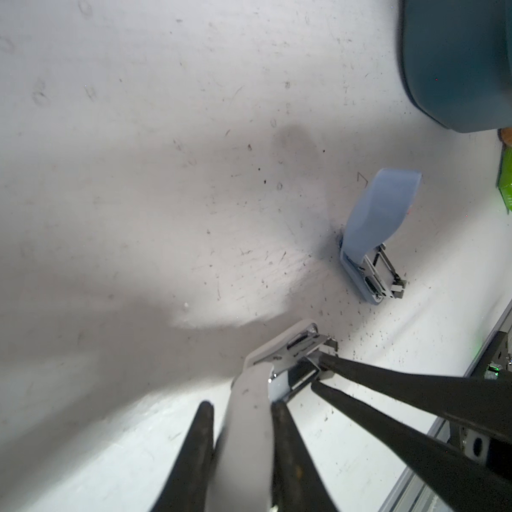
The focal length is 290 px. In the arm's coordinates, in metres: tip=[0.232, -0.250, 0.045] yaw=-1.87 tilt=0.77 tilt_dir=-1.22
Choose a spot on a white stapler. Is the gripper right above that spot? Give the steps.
White stapler: pixel (247, 426)
Spot straight below the gripper: (188, 377)
Gap right in the image ≈ -0.009 m, ignoring height (the point only appears right of the landing spot because of the viewpoint)
Gap up in the image ≈ 0.008 m, ignoring height (the point only appears below the landing spot because of the viewpoint)
Image right, in the arm's axes = (cos(yaw), sin(yaw)) = (cos(-1.87), sin(-1.87)) = (-0.295, -0.956)
Image up, in the arm's axes = (-sin(yaw), cos(yaw)) = (0.956, -0.295)
Move = gap right × image right + gap up × image up = -0.009 × (-0.295, -0.956) + 0.008 × (0.956, -0.295) = (0.010, 0.006) m
Target = tip + move = (0.232, -0.250) + (0.010, 0.006) = (0.242, -0.244) m
Length of the move = √(0.010² + 0.006²) = 0.012 m
Lined up (within 0.02 m)? 0.012 < 0.02, so yes
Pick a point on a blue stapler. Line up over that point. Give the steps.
Blue stapler: pixel (378, 222)
Spot straight below the gripper: (188, 377)
Gap right in the image ≈ 0.069 m
Gap up in the image ≈ 0.061 m
Image right, in the arm's axes = (cos(yaw), sin(yaw)) = (cos(-1.87), sin(-1.87)) = (-0.295, -0.956)
Image up, in the arm's axes = (-sin(yaw), cos(yaw)) = (0.956, -0.295)
Move = gap right × image right + gap up × image up = 0.069 × (-0.295, -0.956) + 0.061 × (0.956, -0.295) = (0.038, -0.084) m
Target = tip + move = (0.232, -0.250) + (0.038, -0.084) = (0.270, -0.334) m
Length of the move = √(0.038² + (-0.084)²) = 0.092 m
Already lined up (within 0.02 m)? 0.092 ≥ 0.02, so no
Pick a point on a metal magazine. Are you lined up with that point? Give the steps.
Metal magazine: pixel (298, 359)
Spot straight below the gripper: (188, 377)
Gap right in the image ≈ 0.047 m
Gap up in the image ≈ 0.002 m
Image right, in the arm's axes = (cos(yaw), sin(yaw)) = (cos(-1.87), sin(-1.87)) = (-0.295, -0.956)
Image up, in the arm's axes = (-sin(yaw), cos(yaw)) = (0.956, -0.295)
Move = gap right × image right + gap up × image up = 0.047 × (-0.295, -0.956) + 0.002 × (0.956, -0.295) = (-0.012, -0.046) m
Target = tip + move = (0.232, -0.250) + (-0.012, -0.046) = (0.220, -0.296) m
Length of the move = √((-0.012)² + (-0.046)²) = 0.048 m
Lined up (within 0.02 m)? 0.048 ≥ 0.02, so no
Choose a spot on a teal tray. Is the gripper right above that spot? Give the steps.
Teal tray: pixel (475, 66)
Spot straight below the gripper: (188, 377)
Gap right in the image ≈ 0.169 m
Gap up in the image ≈ 0.155 m
Image right, in the arm's axes = (cos(yaw), sin(yaw)) = (cos(-1.87), sin(-1.87)) = (-0.295, -0.956)
Image up, in the arm's axes = (-sin(yaw), cos(yaw)) = (0.956, -0.295)
Move = gap right × image right + gap up × image up = 0.169 × (-0.295, -0.956) + 0.155 × (0.956, -0.295) = (0.098, -0.207) m
Target = tip + move = (0.232, -0.250) + (0.098, -0.207) = (0.330, -0.457) m
Length of the move = √(0.098² + (-0.207)²) = 0.229 m
Lined up (within 0.02 m)? 0.229 ≥ 0.02, so no
